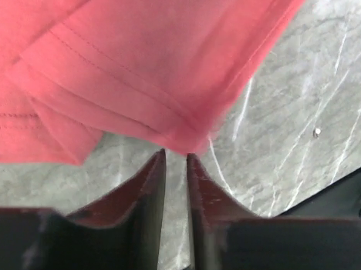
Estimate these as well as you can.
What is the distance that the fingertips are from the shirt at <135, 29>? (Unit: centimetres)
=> 6.4
